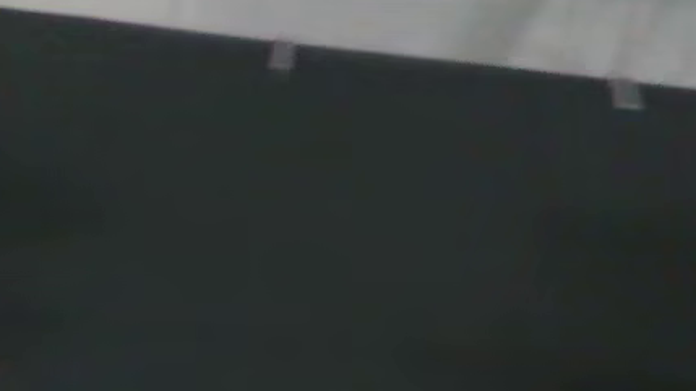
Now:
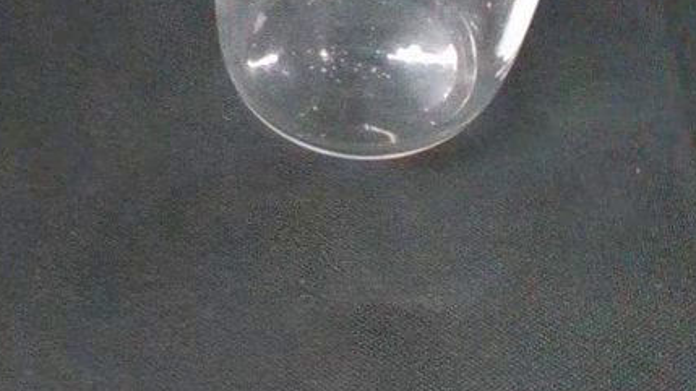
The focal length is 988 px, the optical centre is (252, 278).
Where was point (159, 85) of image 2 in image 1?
out of view
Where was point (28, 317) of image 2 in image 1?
out of view
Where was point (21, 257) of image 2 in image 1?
out of view
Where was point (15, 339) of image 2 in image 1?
out of view
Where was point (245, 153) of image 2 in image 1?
out of view
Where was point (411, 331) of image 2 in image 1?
out of view
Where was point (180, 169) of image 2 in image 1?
out of view
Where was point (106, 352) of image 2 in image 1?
out of view
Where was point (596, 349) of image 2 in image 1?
out of view
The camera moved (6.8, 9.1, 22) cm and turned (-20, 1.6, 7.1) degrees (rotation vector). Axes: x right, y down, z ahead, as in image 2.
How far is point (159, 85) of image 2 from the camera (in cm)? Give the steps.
In image 1: out of view, so can't triangulate
Depth by eye ≈ 21.0 cm
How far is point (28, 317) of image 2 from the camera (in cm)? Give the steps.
In image 1: out of view, so can't triangulate
Depth by eye ≈ 18.5 cm
